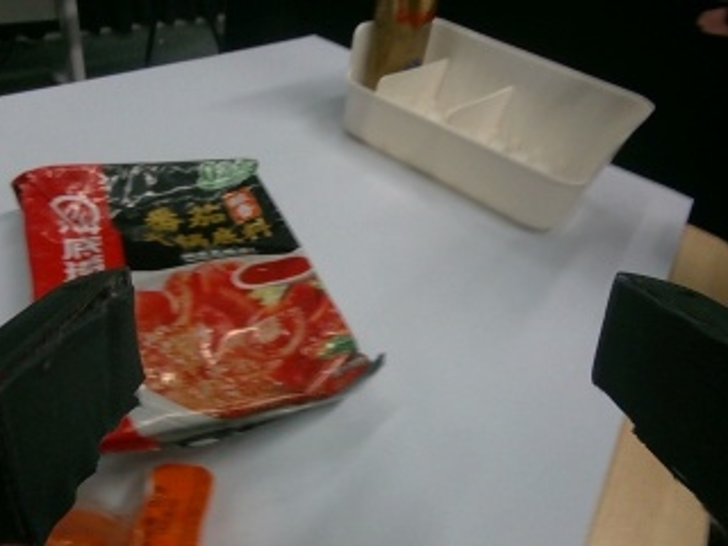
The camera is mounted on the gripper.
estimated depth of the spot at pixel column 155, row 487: 6.7 inches.
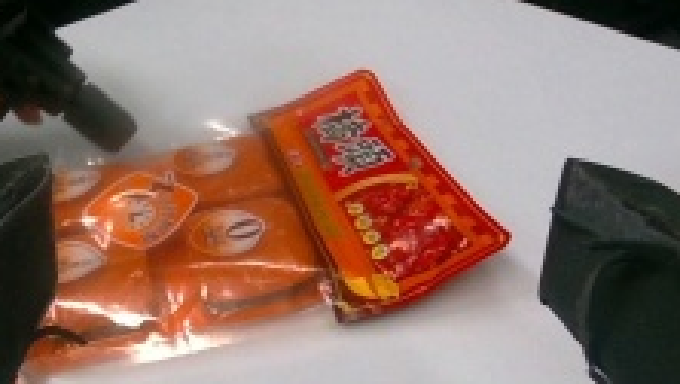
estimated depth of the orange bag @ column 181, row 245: 13.4 inches.
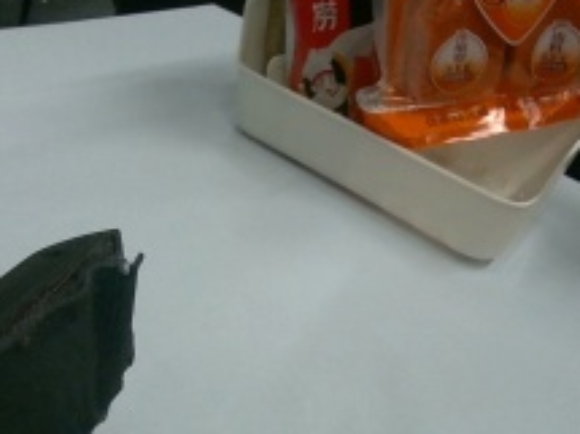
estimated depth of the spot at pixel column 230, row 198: 14.2 inches.
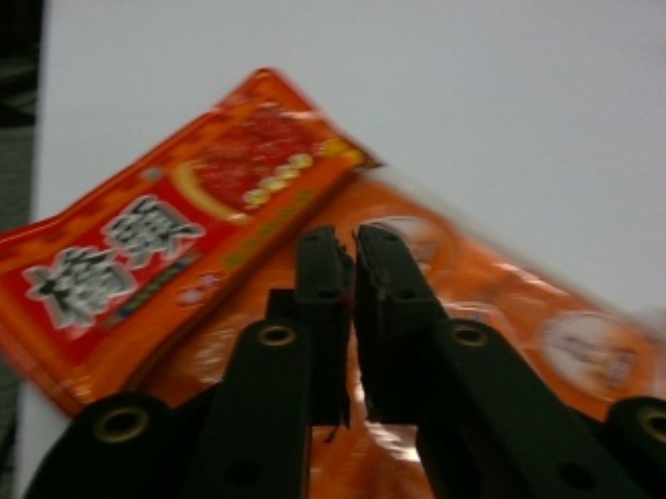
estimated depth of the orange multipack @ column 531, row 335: 7.3 inches.
